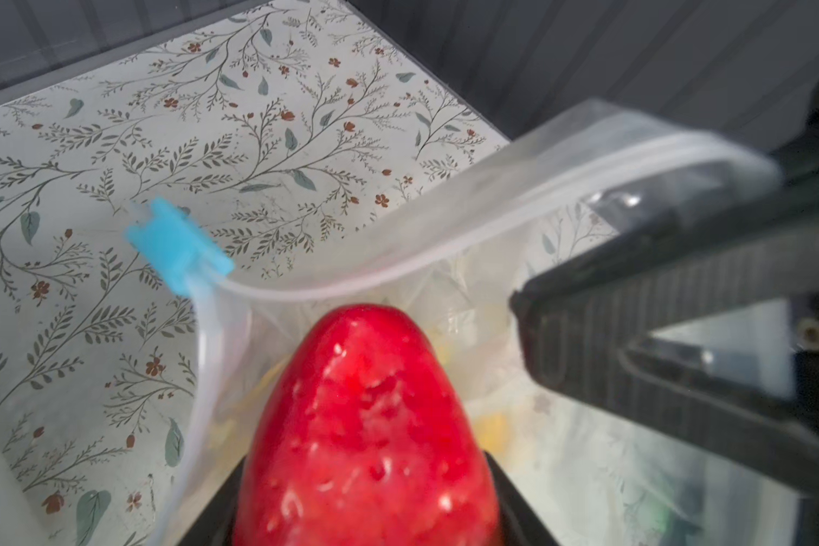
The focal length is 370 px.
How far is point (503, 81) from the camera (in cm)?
52.3
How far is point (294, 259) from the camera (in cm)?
35.7
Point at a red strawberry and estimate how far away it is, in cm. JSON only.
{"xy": [368, 505], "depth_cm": 6.4}
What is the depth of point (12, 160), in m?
0.341
